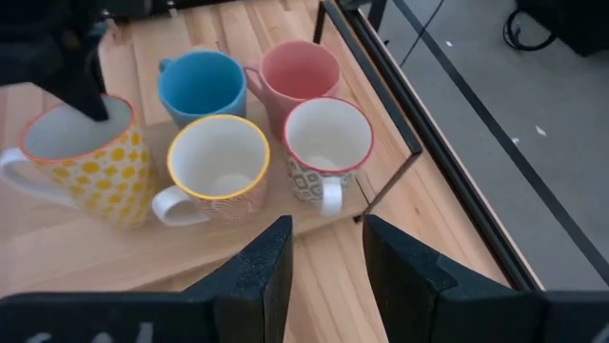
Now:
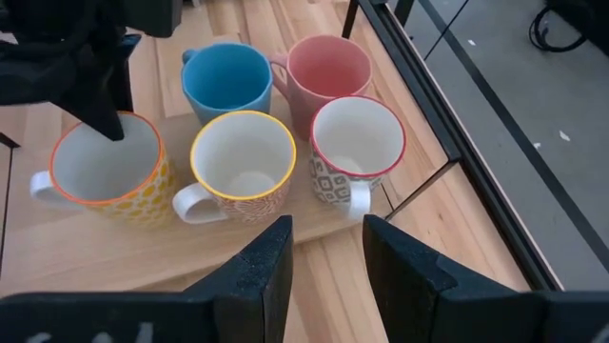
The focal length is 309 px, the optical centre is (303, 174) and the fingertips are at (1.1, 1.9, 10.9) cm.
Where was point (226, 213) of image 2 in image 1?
[206, 214]
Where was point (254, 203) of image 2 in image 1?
[231, 202]
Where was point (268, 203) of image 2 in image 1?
[245, 202]
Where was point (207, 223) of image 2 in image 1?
[189, 225]
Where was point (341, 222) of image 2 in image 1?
[319, 219]
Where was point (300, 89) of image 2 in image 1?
[273, 92]
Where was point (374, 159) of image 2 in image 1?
[344, 156]
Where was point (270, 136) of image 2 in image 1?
[245, 138]
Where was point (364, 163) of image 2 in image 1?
[336, 160]
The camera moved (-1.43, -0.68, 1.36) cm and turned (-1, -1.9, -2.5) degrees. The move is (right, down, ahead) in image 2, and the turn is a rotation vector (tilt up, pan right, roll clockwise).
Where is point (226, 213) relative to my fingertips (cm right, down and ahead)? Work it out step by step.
Match in image 1: (206, 214)
Lens distortion: small, but the shift is too small to rely on once the turn is undone
Depth ≈ 29.2 cm
Right of the camera = (x − centre x) × depth ÷ focal length = (226 − 303) × 29.2 ÷ 309 = -7.3 cm
Down from the camera = (y − centre y) × depth ÷ focal length = (213 − 174) × 29.2 ÷ 309 = 3.7 cm
From the fingertips = (right, down, depth) − fingertips = (-7.3, 3.7, 29.2) − (1.1, 1.9, 10.9) = (-8.4, 1.8, 18.3) cm
If I closed now, would that point be between the fingertips? no
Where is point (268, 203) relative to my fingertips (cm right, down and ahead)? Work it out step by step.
Match in image 1: (245, 202)
Lens distortion: small, but the shift is too small to rely on once the turn is undone
Depth ≈ 26.2 cm
Right of the camera = (x − centre x) × depth ÷ focal length = (268 − 303) × 26.2 ÷ 309 = -3.0 cm
Down from the camera = (y − centre y) × depth ÷ focal length = (203 − 174) × 26.2 ÷ 309 = 2.5 cm
From the fingertips = (right, down, depth) − fingertips = (-3.0, 2.5, 26.2) − (1.1, 1.9, 10.9) = (-4.1, 0.6, 15.3) cm
If I closed now, would that point be between the fingertips? no
